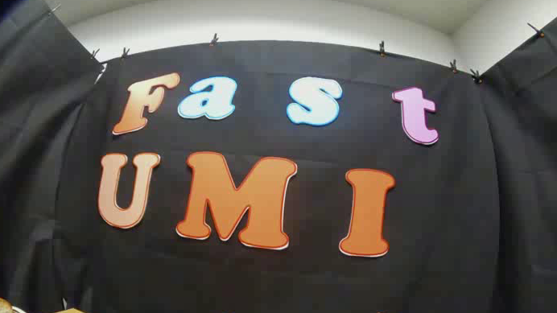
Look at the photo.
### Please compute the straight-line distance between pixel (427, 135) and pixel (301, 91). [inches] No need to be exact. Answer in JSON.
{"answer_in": 19}

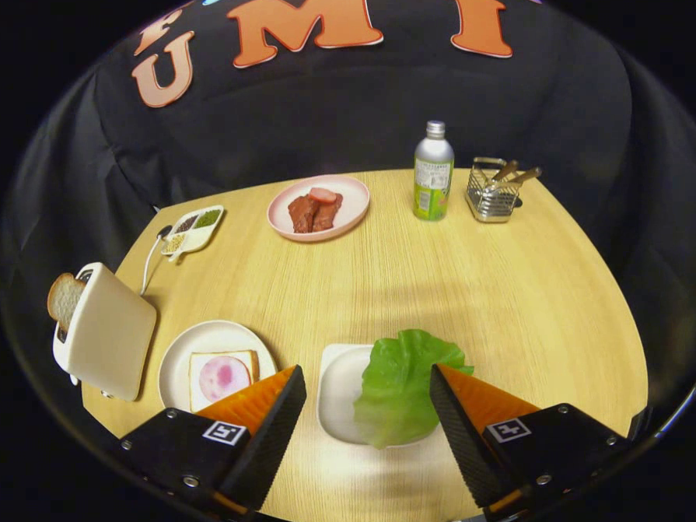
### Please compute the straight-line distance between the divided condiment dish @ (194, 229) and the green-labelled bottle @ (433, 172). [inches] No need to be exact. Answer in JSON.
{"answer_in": 20}

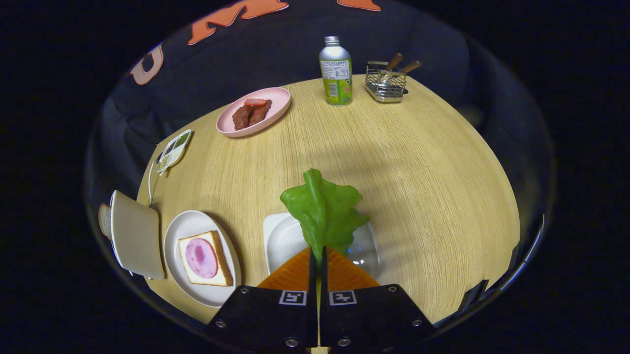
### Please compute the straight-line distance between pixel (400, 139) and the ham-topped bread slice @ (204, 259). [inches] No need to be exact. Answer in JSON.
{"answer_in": 15}

